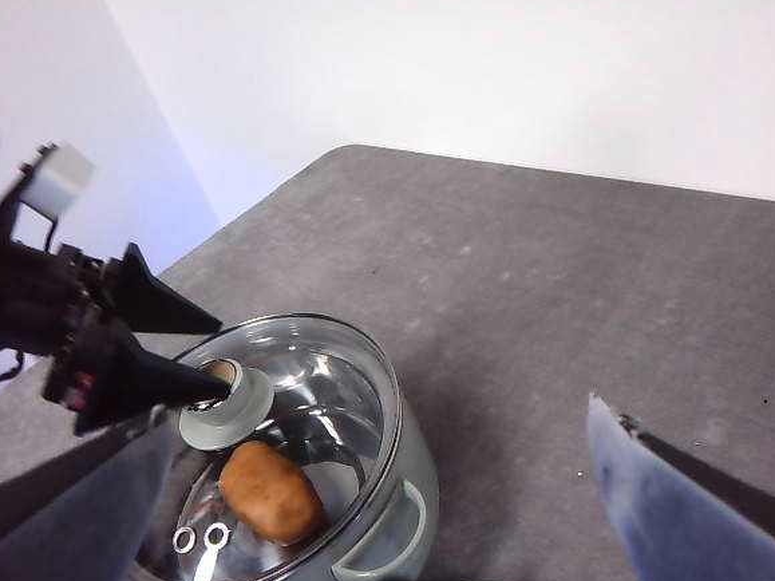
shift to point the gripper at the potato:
left: 85 mm, then down: 216 mm
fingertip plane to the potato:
251 mm
